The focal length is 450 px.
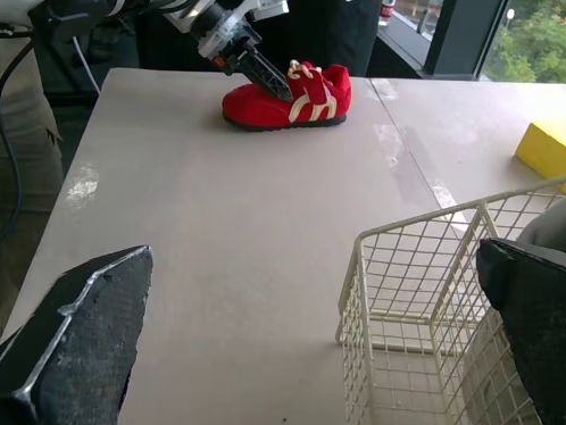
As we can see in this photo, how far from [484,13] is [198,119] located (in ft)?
2.843

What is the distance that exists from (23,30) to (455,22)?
3.309 feet

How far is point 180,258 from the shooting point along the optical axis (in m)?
0.376

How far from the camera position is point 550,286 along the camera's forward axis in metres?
0.078

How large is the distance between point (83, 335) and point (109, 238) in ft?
1.121

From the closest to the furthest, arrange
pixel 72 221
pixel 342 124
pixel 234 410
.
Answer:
1. pixel 234 410
2. pixel 72 221
3. pixel 342 124

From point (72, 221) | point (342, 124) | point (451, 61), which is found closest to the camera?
point (72, 221)

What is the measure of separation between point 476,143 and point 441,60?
699 millimetres

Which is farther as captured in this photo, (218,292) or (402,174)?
(402,174)

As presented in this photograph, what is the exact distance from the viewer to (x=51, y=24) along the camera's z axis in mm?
339

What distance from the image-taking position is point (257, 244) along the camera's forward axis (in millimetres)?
392

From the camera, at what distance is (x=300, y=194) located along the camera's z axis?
449 millimetres

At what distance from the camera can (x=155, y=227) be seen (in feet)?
1.315

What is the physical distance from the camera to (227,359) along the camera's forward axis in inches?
12.21

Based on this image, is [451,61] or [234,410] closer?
[234,410]

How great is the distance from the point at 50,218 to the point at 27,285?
81mm

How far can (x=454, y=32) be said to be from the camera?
3.617ft

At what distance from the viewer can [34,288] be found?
342 millimetres

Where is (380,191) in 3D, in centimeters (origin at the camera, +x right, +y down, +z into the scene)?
(10.0, -2.2, 46.2)

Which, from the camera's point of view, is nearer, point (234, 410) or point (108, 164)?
point (234, 410)

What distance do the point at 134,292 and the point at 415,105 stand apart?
1.914ft

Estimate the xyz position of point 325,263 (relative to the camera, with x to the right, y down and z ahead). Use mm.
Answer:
(36, 43, 380)

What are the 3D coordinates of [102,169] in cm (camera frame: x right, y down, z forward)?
(-18.8, -4.4, 46.0)
